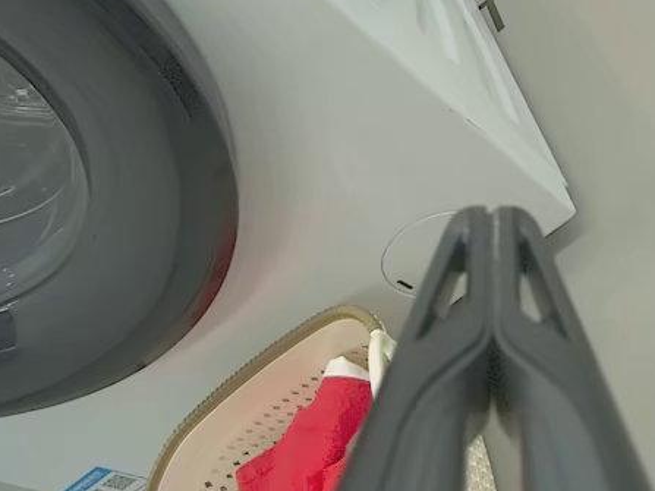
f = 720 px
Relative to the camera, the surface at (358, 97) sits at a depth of 50.4 cm.
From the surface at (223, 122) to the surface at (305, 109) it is 6.4 cm.
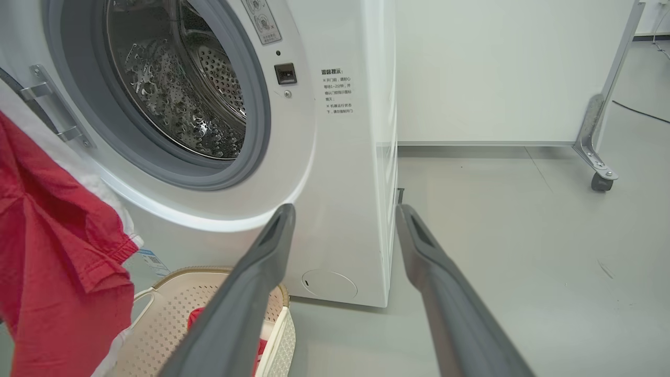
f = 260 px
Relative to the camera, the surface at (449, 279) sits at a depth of 8.1 cm.
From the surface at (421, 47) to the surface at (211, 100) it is 62.1 cm.
